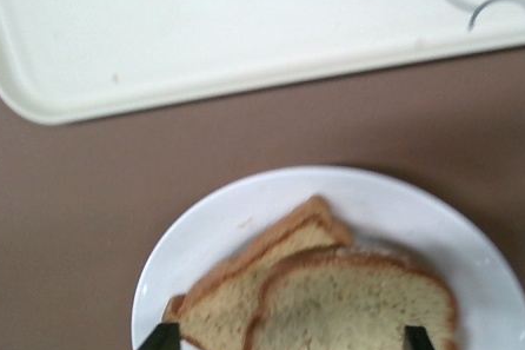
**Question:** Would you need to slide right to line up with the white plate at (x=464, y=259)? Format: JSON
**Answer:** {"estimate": true}

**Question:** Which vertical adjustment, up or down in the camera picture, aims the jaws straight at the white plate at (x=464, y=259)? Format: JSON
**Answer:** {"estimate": "up"}

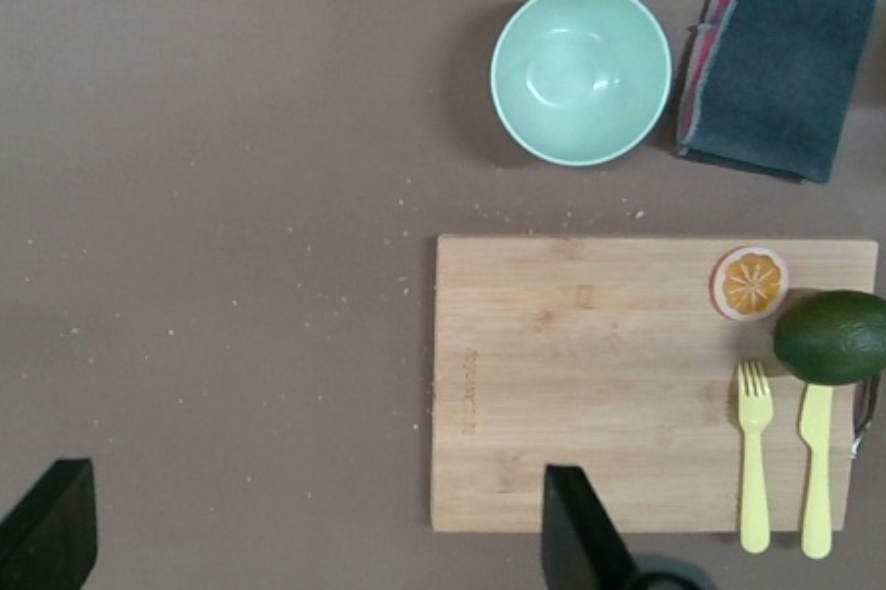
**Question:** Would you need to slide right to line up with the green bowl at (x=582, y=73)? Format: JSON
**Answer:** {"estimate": true}

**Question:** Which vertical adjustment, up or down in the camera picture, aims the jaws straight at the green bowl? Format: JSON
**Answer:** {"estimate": "up"}

